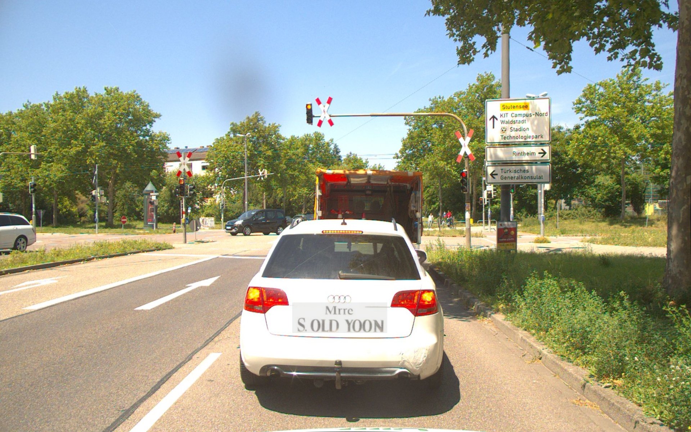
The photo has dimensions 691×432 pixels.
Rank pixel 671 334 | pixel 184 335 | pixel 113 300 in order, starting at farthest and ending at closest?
pixel 113 300, pixel 184 335, pixel 671 334

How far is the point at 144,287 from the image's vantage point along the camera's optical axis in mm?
12006

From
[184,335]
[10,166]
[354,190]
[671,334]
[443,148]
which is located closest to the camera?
[671,334]

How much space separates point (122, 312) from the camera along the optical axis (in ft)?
29.1

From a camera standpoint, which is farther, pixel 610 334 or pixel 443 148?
pixel 443 148

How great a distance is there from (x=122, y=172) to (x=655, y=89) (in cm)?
5568

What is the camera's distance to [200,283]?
12.4m

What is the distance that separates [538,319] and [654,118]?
53.8m

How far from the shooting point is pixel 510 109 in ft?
60.5

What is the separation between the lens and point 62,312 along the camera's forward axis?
8913 millimetres

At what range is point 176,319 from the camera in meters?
8.28

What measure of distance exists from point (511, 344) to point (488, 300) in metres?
2.21

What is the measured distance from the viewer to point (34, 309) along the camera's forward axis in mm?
9143

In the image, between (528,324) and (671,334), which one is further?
(528,324)

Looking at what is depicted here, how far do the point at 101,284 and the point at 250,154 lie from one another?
218 feet

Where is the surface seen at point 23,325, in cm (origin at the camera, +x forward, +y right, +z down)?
(783, -442, 145)

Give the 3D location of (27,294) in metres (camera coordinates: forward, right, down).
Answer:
(10.90, -6.07, 1.47)

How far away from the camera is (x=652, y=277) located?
28.2ft

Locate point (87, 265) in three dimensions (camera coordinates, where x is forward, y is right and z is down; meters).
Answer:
(16.89, -7.65, 1.47)

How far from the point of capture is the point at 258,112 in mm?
77218

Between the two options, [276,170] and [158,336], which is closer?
[158,336]

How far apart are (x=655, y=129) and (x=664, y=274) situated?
4657 cm

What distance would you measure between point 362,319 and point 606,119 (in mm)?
52724
